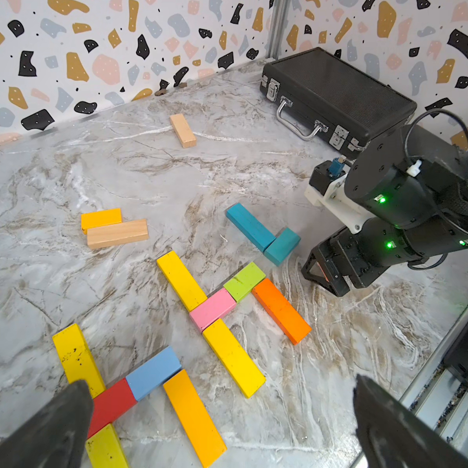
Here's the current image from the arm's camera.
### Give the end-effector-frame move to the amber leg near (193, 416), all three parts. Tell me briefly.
Approximately 3.1 cm left, 20.4 cm down and 11.7 cm forward.

